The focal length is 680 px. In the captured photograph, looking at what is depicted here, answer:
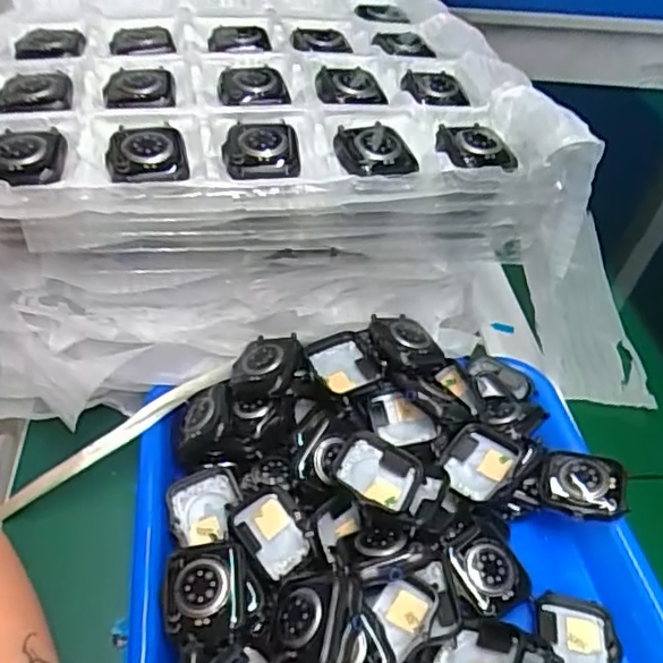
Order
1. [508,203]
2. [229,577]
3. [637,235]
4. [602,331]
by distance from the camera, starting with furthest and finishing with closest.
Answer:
[637,235]
[602,331]
[508,203]
[229,577]

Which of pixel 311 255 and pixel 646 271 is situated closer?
pixel 311 255

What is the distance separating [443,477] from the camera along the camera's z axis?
36.1 centimetres

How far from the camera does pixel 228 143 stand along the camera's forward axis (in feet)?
1.159

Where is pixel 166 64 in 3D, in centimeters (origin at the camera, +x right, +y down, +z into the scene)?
(-9.9, -16.0, 40.2)

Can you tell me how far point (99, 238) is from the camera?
326 mm

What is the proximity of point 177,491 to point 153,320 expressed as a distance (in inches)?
3.74

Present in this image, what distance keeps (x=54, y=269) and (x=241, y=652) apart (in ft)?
0.672

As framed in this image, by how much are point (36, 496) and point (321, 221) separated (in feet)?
0.686

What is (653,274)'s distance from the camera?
1.035 meters

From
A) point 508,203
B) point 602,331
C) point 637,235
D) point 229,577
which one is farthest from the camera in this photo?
point 637,235

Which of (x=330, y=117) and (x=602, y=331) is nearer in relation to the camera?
(x=330, y=117)

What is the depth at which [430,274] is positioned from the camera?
1.283 feet

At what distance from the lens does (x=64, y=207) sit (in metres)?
0.310

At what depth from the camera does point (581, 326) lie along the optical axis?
50.5cm

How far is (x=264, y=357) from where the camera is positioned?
1.274 ft

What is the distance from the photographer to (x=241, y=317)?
0.396 meters

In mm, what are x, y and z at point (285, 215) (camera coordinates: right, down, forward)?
(-23, -58, 339)

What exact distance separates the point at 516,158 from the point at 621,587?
23.3cm

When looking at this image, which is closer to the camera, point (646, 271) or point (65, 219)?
point (65, 219)

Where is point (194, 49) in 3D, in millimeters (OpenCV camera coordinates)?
(-86, -176, 421)

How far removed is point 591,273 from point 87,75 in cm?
40.3

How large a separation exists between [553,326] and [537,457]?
155 millimetres
